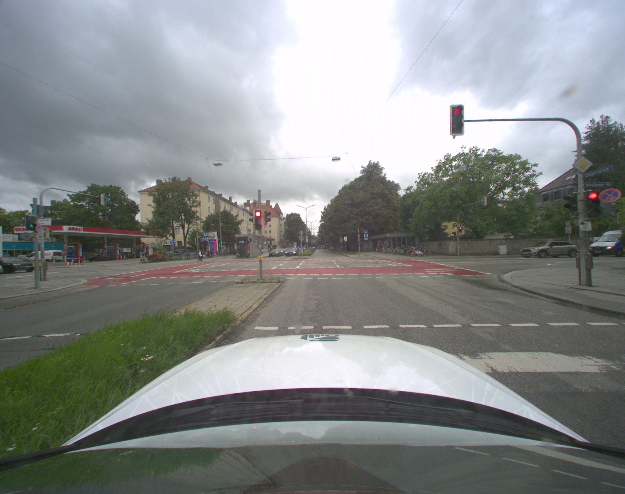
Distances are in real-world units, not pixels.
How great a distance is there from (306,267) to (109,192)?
6698cm

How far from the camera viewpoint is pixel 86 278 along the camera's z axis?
577 inches

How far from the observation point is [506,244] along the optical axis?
27.0 m

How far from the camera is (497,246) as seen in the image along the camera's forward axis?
2708 cm

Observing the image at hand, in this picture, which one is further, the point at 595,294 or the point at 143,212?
the point at 143,212

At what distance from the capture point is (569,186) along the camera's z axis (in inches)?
1459

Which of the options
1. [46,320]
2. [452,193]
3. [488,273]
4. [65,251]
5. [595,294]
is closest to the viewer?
[46,320]

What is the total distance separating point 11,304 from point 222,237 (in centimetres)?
4579

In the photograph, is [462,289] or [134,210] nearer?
[462,289]

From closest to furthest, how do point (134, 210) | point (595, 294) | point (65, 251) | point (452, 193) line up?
point (595, 294) → point (452, 193) → point (65, 251) → point (134, 210)

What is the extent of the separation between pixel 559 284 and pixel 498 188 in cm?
2425

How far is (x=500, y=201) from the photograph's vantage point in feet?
95.3

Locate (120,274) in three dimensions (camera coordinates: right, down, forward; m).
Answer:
(-14.32, 2.05, 17.05)

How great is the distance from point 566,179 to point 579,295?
4975 cm

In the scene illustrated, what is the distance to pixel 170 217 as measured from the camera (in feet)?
121

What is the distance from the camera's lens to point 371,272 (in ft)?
42.8

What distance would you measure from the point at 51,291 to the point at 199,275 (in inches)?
234

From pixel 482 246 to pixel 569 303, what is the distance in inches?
978

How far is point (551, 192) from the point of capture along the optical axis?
4000 centimetres

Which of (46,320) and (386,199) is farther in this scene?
(386,199)

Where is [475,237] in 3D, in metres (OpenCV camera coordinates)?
(18.80, -0.92, 27.73)

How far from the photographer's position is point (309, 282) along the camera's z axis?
996cm

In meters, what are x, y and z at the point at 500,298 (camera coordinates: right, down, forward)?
(5.11, 1.44, 6.50)
